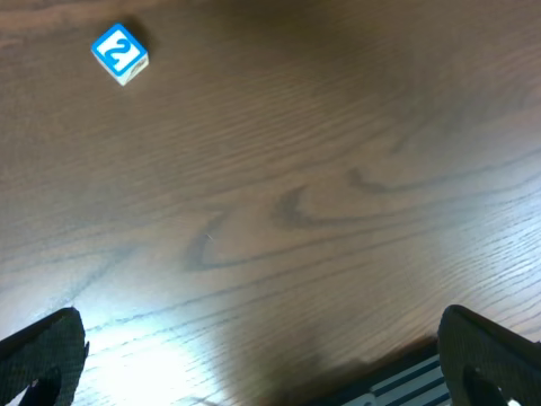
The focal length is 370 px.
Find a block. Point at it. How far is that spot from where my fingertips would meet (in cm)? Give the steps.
Where the fingertips would meet: at (255, 336), depth ≈ 9.5 cm
Block: at (120, 52), depth ≈ 27.0 cm
Forward = object depth - fingertip depth = 27.0 - 9.5 = 17.5 cm
Right of the fingertips ≈ -10.1 cm
Down from the fingertips ≈ -14.5 cm
Distance = √(forward² + right² + down²) = √(17.5² + (-10.1)² + (-14.5)²) = 24.9 cm
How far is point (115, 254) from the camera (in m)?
0.310
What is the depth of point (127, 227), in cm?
31.1
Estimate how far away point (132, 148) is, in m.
0.307
